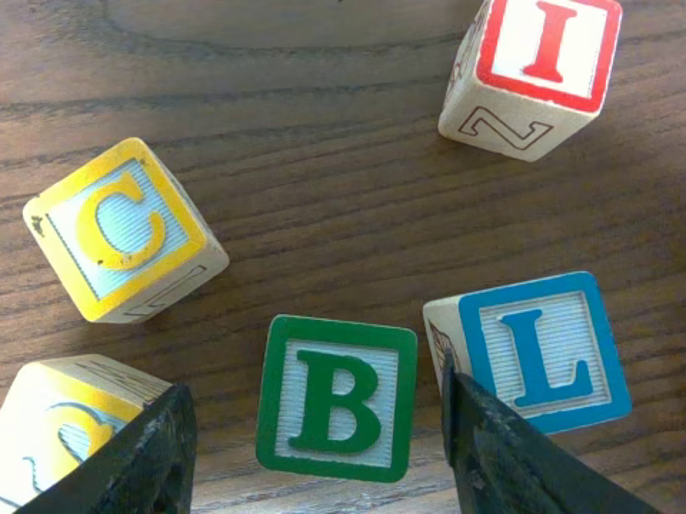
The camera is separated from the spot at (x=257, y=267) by 12.5cm.
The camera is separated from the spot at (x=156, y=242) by 9.4cm.
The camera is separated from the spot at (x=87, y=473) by 5.9cm.
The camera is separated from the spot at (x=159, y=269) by 9.3cm.
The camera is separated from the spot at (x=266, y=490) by 11.6cm.
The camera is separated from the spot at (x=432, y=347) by 12.1cm.
